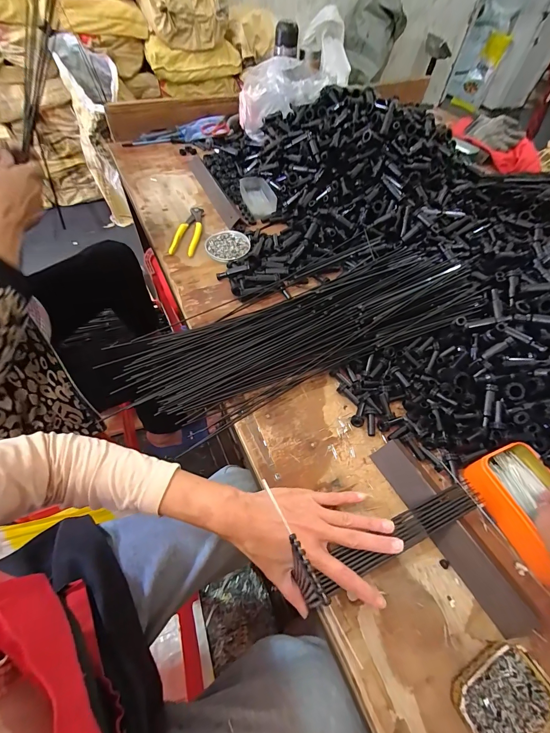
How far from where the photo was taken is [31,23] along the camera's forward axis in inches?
53.61

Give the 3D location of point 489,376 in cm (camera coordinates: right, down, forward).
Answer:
(30.1, 1.5, 45.6)

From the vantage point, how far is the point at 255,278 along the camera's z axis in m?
0.596

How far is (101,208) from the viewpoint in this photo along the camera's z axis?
193.3 centimetres

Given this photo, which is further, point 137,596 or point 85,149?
point 85,149

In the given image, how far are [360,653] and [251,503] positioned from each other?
0.583 feet

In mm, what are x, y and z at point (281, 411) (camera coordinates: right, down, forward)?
(8, 65, 467)

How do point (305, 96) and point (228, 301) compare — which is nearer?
point (228, 301)

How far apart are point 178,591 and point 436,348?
1.674 ft

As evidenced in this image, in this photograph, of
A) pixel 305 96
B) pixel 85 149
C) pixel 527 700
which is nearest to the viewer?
pixel 527 700

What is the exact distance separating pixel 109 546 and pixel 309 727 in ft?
1.030

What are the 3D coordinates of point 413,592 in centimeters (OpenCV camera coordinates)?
(15.1, 24.8, 35.1)

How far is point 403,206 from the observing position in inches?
26.75

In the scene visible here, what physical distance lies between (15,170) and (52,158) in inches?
69.30

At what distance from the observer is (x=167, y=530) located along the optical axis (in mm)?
439

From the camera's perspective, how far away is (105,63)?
1.433m

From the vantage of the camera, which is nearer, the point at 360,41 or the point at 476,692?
the point at 476,692

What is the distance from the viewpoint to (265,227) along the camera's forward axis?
2.360 ft

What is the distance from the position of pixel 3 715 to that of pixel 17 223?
535 mm

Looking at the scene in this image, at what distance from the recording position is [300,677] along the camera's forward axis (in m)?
0.370

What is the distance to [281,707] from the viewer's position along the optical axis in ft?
1.142

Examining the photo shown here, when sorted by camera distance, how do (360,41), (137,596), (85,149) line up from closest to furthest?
(137,596)
(85,149)
(360,41)

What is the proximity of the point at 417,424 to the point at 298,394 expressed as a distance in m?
0.175
